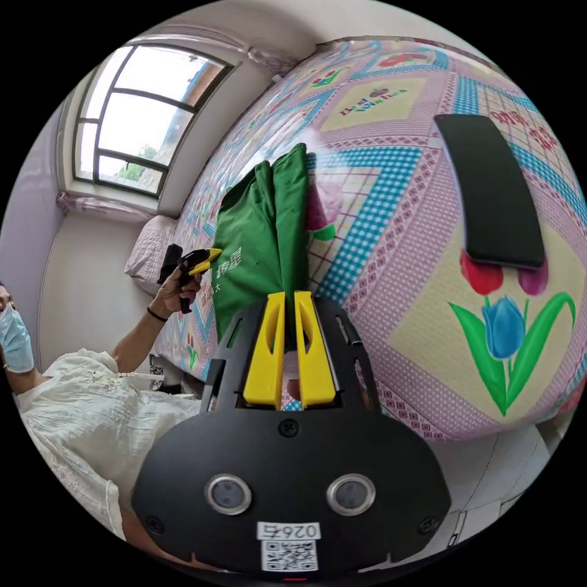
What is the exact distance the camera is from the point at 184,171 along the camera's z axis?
5.030ft

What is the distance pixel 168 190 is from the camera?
66.62 inches

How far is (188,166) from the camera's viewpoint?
4.862ft

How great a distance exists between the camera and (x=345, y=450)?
0.038 m

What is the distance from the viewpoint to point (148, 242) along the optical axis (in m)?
1.842

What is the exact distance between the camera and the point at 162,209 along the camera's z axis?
1.943 m
